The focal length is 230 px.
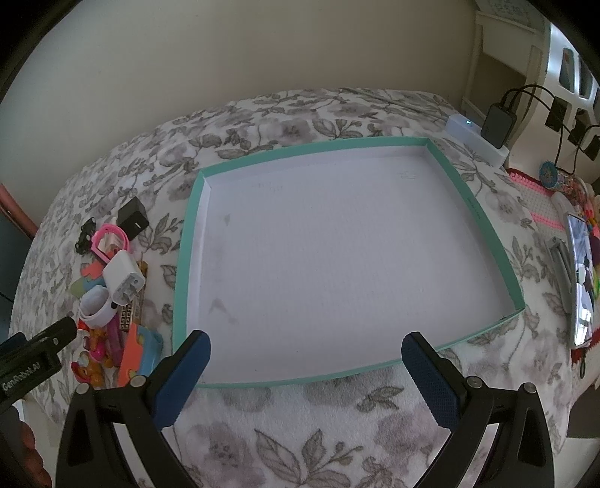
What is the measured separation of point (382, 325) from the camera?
0.555 feet

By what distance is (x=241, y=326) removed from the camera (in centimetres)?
18.1

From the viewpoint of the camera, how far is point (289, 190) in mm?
243

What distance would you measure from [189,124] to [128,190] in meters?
0.20

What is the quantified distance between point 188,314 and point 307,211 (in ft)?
0.49

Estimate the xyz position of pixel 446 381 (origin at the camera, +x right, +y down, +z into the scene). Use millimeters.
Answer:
(50, 42, 63)

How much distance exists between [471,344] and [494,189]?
0.22 meters

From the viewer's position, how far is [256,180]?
10.09 inches

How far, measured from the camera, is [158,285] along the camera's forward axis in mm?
210

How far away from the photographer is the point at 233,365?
0.547ft

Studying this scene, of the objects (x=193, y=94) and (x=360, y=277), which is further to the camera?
(x=193, y=94)

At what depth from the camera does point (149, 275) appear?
218mm

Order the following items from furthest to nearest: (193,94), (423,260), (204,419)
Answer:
(193,94) > (423,260) > (204,419)

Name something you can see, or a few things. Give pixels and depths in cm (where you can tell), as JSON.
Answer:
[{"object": "white power strip", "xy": [476, 140], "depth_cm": 24.8}, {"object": "phone", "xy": [581, 277]}, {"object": "teal-rimmed white tray", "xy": [189, 240], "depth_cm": 20.3}]

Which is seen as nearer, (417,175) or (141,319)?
(141,319)

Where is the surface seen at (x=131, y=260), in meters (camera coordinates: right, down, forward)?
(-0.177, -0.005, 0.188)

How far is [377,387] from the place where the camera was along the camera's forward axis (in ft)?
0.49

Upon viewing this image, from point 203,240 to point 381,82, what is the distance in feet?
1.69
